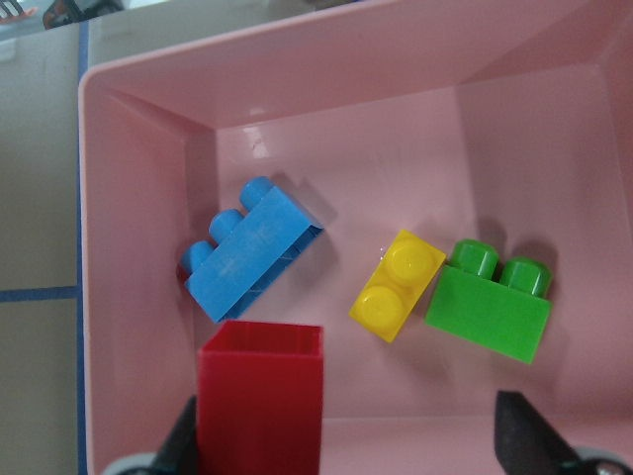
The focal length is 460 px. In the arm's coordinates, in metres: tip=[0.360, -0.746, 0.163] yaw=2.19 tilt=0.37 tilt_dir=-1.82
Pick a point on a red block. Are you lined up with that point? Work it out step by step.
Red block: pixel (258, 396)
Going straight down, the gripper lands at: (352, 404)
Error right in the picture ≈ -0.015 m
Error up in the picture ≈ 0.010 m
Picture right, in the arm's axes = (cos(yaw), sin(yaw)) = (cos(2.19), sin(2.19)) = (-0.580, 0.814)
Picture up, in the arm's axes = (-sin(yaw), cos(yaw)) = (-0.814, -0.580)
Move = error right × picture right + error up × picture up = -0.015 × (-0.580, 0.814) + 0.010 × (-0.814, -0.580) = (0.001, -0.018) m
Goal = tip + move = (0.360, -0.746) + (0.001, -0.018) = (0.361, -0.764) m
Length of the move = √(0.001² + (-0.018)²) = 0.018 m
Lined up (within 0.02 m)? 0.018 < 0.02, so yes
